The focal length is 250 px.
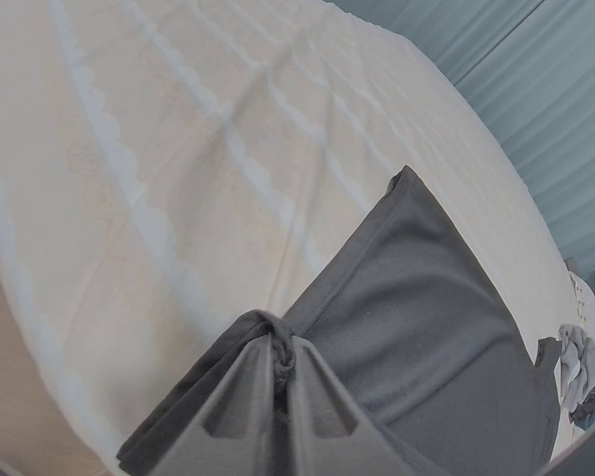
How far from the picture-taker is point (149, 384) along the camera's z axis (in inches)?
3.52

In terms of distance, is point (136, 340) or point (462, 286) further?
point (462, 286)

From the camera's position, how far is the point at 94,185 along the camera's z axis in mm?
104

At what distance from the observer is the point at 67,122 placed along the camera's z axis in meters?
0.104

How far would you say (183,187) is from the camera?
12.8 cm

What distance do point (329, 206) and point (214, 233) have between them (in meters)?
0.088

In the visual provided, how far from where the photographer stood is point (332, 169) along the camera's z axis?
20.0 centimetres

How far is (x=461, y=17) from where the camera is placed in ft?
2.919

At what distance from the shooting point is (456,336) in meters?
0.187

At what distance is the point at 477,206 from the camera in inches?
13.90

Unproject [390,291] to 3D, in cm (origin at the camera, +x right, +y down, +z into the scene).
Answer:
(6.7, 3.9, 17.3)

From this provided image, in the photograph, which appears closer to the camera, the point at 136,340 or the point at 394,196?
the point at 136,340

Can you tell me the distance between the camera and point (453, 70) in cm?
108.0

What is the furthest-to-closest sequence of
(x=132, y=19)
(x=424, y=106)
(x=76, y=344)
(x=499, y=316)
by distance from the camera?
(x=424, y=106) → (x=499, y=316) → (x=132, y=19) → (x=76, y=344)

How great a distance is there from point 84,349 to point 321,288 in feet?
0.415

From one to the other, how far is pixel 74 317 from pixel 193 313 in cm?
5.6

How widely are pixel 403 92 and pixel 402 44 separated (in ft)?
2.113

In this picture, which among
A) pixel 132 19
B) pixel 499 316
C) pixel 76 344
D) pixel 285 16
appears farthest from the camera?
pixel 285 16

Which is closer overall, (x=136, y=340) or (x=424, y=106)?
(x=136, y=340)

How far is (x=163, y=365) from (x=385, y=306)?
13.9 cm

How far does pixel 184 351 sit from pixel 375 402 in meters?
0.111

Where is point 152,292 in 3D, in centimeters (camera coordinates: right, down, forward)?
(-6.7, 2.6, 10.3)

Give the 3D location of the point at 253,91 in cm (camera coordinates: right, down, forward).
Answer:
(-3.6, -12.4, 18.6)
